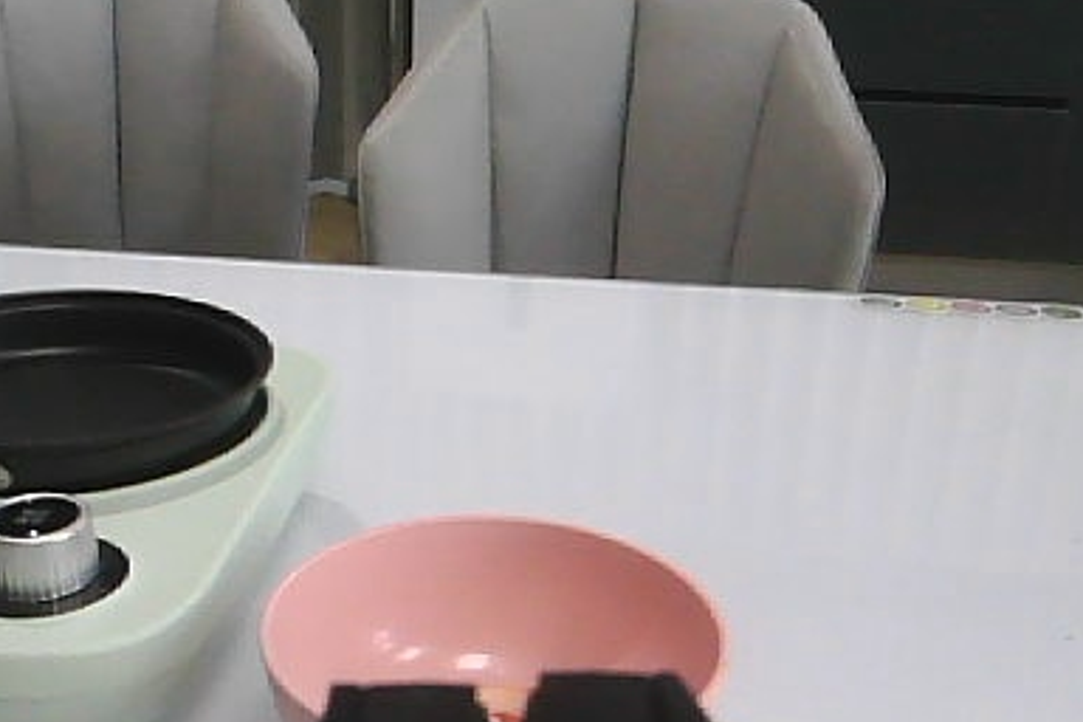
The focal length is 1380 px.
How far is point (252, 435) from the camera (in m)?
0.500
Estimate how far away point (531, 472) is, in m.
0.628
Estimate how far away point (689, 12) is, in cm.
132.8
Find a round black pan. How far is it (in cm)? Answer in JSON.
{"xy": [83, 393], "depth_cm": 54.8}
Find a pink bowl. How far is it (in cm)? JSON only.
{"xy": [486, 604], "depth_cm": 44.0}
